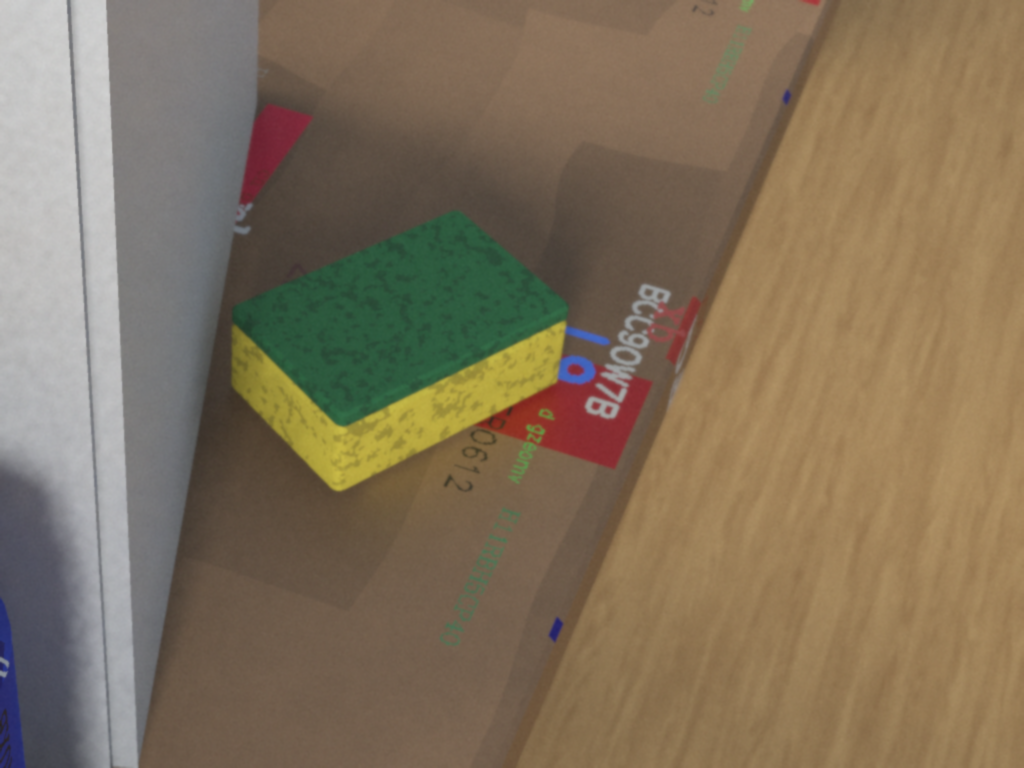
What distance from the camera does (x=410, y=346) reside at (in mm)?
613

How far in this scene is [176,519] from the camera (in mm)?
582

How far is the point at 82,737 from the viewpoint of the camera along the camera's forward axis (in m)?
0.521

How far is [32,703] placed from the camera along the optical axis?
1.680 feet

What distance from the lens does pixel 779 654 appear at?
1788mm

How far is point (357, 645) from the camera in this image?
1.877 feet

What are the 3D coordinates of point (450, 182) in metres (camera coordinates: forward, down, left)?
(0.726, -0.071, 0.022)

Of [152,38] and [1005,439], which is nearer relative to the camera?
[152,38]

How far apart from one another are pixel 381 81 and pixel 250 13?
0.086 metres

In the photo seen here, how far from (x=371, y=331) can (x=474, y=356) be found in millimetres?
32

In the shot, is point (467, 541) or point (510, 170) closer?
point (467, 541)

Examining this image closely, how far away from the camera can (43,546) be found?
18.58 inches

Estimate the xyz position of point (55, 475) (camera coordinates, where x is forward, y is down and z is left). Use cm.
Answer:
(45.6, 2.0, 10.1)

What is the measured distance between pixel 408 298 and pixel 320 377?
0.146 ft

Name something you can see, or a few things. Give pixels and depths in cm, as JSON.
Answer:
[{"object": "sponge", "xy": [396, 347], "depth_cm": 61.2}]

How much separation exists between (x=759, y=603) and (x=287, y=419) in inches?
49.55

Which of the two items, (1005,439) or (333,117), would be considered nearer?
(333,117)

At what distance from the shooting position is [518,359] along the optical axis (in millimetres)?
631
